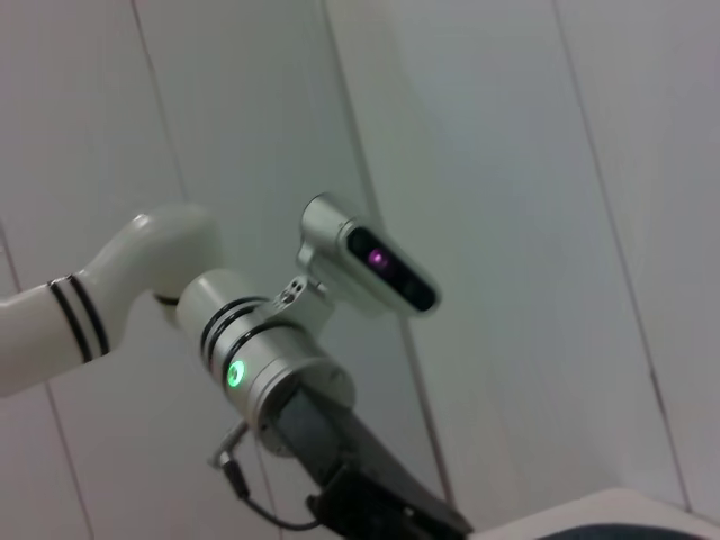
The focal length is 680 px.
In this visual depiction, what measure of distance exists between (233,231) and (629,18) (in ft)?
3.11

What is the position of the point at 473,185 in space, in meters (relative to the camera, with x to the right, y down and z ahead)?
(0.134, -0.111, 0.870)

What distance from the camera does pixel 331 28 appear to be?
1320 mm

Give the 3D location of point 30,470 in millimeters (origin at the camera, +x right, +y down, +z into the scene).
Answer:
(-652, 385, 1331)

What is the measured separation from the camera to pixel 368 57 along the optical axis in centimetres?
112.6

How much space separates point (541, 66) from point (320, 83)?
750mm

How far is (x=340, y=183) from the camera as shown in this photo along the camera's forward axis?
1.36 metres

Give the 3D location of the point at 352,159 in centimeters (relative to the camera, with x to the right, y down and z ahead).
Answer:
(-3.0, -22.5, 135.4)

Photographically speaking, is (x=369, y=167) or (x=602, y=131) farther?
(x=369, y=167)

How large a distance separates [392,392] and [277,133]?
568 mm

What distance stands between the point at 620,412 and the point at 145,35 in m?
1.09

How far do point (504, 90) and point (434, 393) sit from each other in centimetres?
70.5

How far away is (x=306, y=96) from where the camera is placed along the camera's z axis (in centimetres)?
134.0

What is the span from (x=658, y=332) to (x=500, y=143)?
0.922 feet

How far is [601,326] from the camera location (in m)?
0.69

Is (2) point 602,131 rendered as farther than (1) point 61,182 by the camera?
No

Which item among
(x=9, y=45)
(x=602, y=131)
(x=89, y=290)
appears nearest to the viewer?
(x=89, y=290)

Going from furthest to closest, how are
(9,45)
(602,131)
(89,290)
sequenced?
(9,45)
(602,131)
(89,290)

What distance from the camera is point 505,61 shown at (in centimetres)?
71.6

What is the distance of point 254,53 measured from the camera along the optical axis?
4.361 feet

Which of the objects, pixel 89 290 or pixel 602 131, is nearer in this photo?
pixel 89 290

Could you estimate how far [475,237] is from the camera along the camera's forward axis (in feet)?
2.99

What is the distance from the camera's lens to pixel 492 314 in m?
0.93
